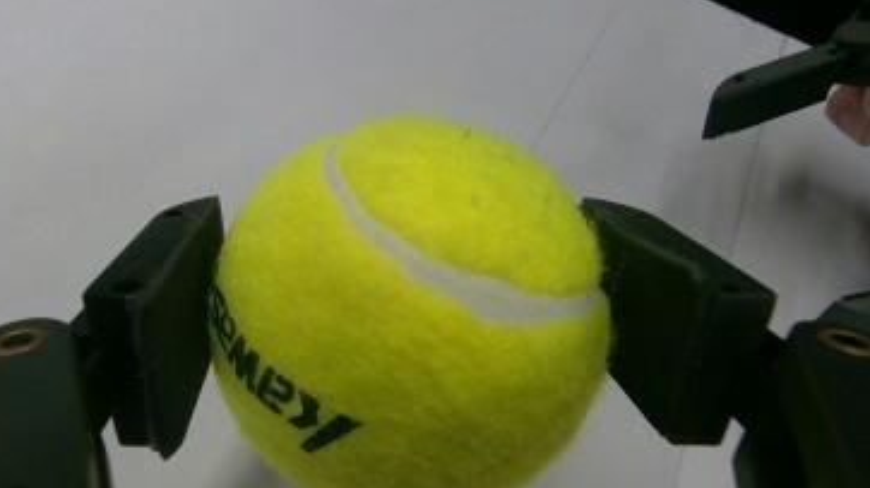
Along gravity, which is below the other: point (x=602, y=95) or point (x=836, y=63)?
point (x=602, y=95)
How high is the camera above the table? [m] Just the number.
0.153
